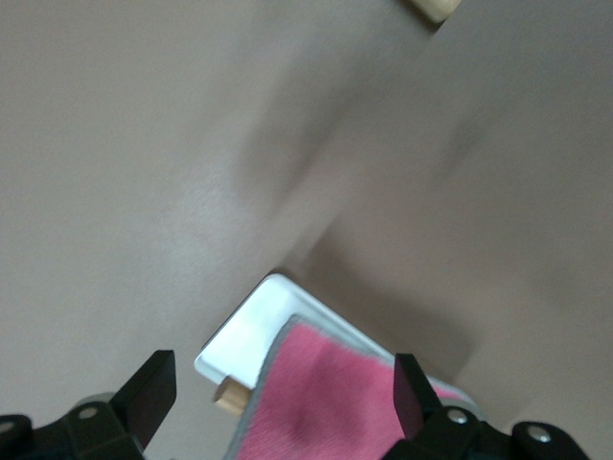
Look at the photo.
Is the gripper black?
Yes, it's black.

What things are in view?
A pink cloth with a grey edge, a white tray-like object, a light wooden piece, black gripper fingers and part of a pale object at the top edge.

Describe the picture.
A black two-fingered gripper is over a plain greyish-beige surface, with a pink cloth lying on a white tray-like object near a small wooden piece.

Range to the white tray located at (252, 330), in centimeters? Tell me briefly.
28.3 cm or so.

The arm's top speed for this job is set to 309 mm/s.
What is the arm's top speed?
The arm's top speed is 309 mm/s.

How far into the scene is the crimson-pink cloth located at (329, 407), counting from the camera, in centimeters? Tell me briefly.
20.1 cm, roughly.

